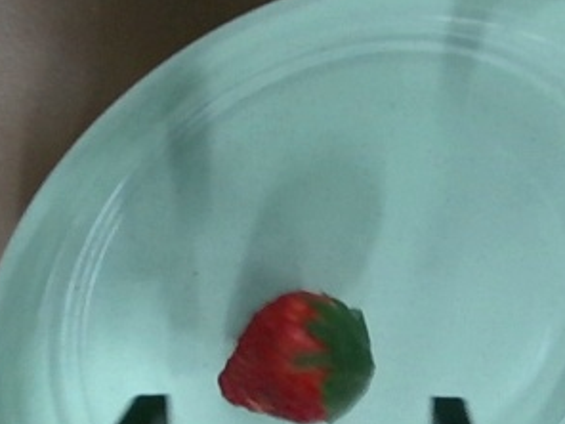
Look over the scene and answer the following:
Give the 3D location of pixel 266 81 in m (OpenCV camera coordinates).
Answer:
(-0.004, -0.030, 0.169)

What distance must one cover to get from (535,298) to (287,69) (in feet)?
0.338

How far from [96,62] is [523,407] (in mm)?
161

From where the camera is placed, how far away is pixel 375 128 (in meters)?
0.182

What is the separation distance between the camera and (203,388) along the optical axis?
0.660 ft

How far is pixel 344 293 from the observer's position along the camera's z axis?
0.653ft

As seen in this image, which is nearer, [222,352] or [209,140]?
[209,140]

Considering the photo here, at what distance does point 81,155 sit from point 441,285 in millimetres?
105

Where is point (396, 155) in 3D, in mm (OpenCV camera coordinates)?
(29, -14, 186)

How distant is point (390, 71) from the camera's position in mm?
175

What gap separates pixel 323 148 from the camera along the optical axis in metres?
0.181

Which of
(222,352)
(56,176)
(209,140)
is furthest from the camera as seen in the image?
(222,352)

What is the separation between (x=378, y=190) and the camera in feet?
0.619

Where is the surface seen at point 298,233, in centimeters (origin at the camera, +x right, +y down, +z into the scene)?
(0.4, 0.5, 18.9)

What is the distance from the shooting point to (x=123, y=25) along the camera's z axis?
0.538 feet

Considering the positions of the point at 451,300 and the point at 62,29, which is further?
the point at 451,300

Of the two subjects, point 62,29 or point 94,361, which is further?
point 94,361

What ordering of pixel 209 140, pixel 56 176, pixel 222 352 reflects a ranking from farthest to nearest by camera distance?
1. pixel 222 352
2. pixel 209 140
3. pixel 56 176

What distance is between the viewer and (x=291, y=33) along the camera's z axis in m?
0.155

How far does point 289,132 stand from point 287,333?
0.157 ft

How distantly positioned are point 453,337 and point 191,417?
7.6 cm

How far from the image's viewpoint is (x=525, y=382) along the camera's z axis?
22.4 centimetres

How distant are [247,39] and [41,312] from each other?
77mm
